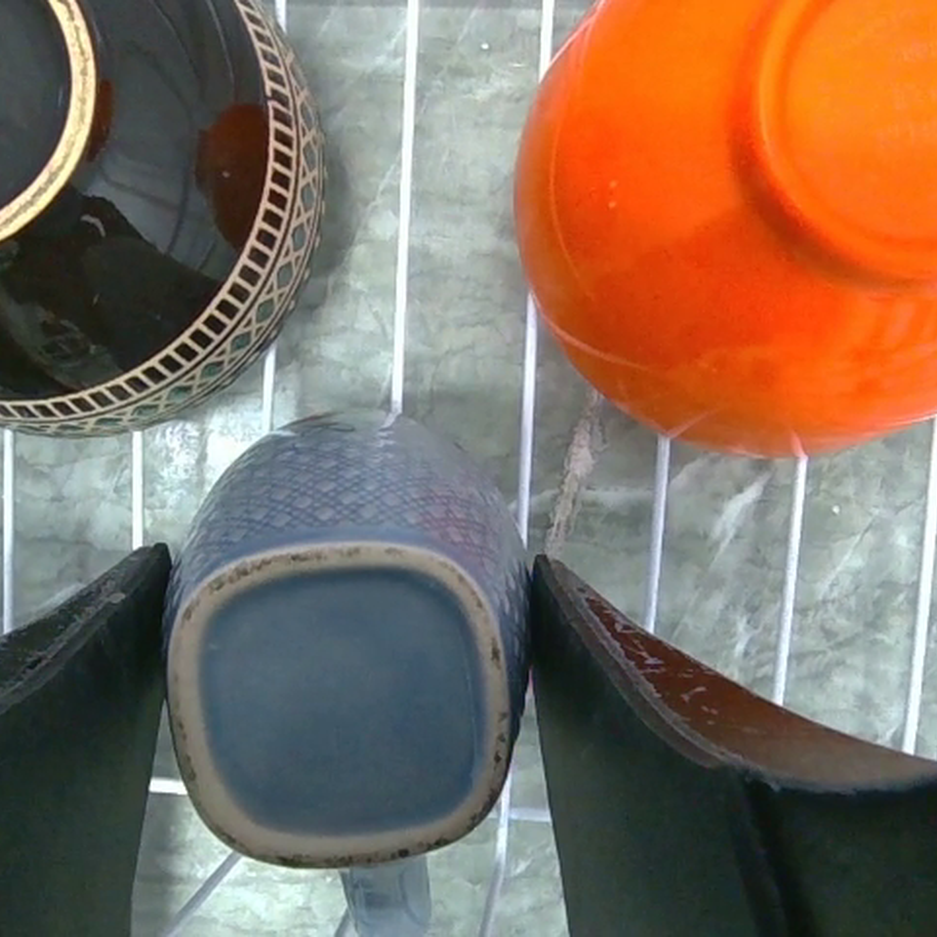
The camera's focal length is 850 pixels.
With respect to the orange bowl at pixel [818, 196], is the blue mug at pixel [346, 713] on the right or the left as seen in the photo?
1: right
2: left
2
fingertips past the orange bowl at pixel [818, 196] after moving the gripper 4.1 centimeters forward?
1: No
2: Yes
2
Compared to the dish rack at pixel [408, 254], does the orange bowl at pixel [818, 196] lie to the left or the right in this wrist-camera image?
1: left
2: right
2
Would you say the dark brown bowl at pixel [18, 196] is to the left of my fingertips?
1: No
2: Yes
2
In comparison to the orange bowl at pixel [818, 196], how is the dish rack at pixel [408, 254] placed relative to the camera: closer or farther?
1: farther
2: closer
1
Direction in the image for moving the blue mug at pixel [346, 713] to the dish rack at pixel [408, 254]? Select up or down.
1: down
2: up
2
